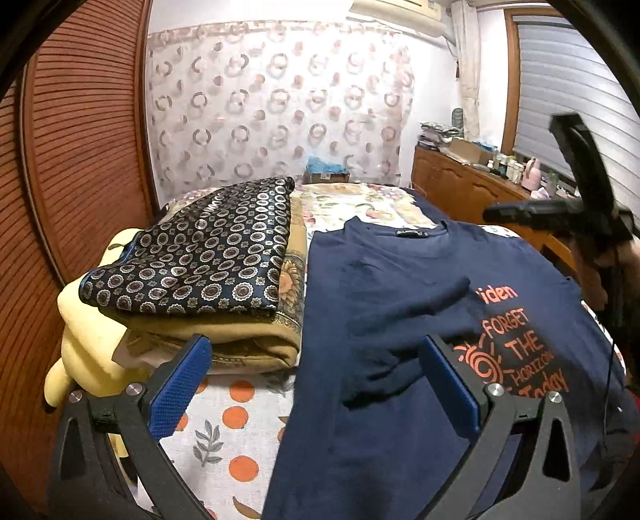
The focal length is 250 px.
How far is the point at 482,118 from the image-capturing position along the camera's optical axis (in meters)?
1.446

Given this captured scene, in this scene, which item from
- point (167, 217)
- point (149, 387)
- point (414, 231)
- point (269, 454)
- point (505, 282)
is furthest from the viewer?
point (167, 217)

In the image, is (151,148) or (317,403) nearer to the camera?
(317,403)

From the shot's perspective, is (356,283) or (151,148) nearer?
(356,283)

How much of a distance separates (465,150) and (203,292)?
1964 millimetres

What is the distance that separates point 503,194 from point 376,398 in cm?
158.3

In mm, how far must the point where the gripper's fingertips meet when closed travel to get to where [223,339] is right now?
76

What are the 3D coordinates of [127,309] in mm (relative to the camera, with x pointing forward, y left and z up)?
(146, 141, -30)

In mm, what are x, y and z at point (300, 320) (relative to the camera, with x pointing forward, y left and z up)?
(201, 11, -42)

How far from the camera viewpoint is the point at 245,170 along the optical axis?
182.6 centimetres

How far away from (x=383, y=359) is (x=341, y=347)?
37 mm

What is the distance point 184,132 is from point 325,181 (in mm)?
1189

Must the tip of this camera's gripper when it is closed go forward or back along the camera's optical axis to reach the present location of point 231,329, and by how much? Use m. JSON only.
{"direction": "forward", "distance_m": 0.036}

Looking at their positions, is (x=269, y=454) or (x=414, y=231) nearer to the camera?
(x=269, y=454)

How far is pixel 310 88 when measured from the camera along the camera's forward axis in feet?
5.041

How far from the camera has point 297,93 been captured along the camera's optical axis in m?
1.543

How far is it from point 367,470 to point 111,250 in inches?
20.33

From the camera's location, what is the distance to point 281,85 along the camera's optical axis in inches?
58.36

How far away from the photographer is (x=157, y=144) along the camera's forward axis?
1.500 metres

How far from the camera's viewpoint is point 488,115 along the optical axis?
4.505ft

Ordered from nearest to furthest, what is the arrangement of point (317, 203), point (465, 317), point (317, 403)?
1. point (317, 403)
2. point (465, 317)
3. point (317, 203)

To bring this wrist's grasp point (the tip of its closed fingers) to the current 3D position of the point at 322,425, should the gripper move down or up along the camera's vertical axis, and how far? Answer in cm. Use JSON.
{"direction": "down", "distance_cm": 7.4}

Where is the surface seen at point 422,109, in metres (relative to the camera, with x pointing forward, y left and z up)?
(1.718, -0.964, 1.431)

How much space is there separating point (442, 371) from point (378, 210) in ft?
3.767

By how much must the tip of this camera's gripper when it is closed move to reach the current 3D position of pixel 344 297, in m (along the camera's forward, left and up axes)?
(0.120, -0.030, 0.007)

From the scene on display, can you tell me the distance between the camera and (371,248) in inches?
13.00

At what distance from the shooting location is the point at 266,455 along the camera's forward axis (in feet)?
0.434
